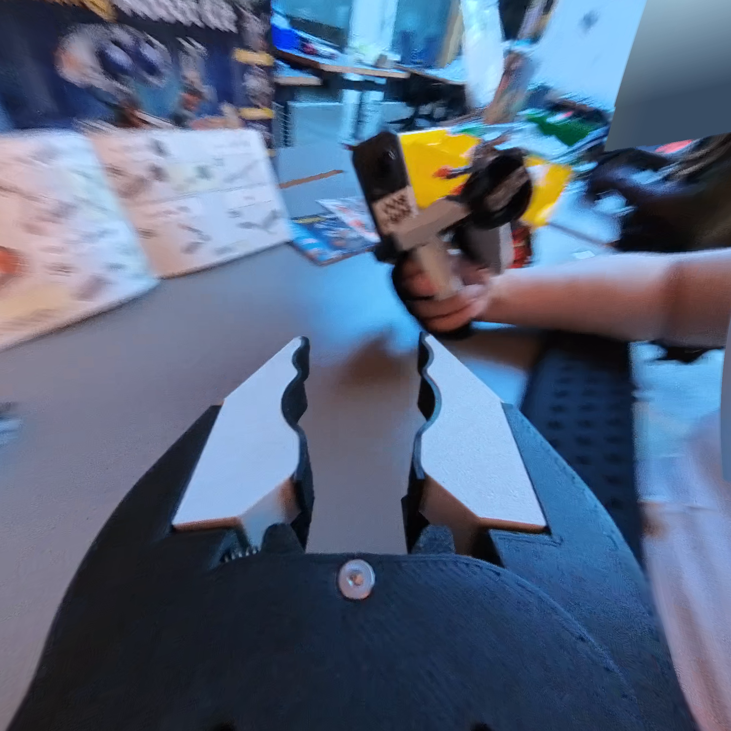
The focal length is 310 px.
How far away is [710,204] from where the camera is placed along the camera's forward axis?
0.72m

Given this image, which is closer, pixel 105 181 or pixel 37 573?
pixel 37 573

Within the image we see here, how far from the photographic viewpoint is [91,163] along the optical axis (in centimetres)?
25.8

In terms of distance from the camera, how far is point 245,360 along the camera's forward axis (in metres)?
0.27

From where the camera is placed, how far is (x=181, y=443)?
0.08 meters

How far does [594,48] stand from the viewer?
2630 mm

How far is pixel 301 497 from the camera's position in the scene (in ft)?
0.25

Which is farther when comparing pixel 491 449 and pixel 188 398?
pixel 188 398

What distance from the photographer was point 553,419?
26.4 centimetres

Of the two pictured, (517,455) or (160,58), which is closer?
(517,455)

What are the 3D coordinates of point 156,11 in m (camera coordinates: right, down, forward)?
(-0.172, -0.291, 0.252)

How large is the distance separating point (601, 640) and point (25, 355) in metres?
0.36

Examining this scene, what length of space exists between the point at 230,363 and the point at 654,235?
1087 mm

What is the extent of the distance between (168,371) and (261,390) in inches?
7.84

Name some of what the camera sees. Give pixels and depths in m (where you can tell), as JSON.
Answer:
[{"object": "dark perforated panel", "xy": [581, 415], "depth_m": 0.272}, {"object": "yellow packet", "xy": [435, 158]}]

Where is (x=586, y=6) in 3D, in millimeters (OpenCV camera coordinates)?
(1838, -2984, 2551)

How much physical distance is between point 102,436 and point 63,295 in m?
0.14

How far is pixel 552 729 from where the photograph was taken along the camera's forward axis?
37mm
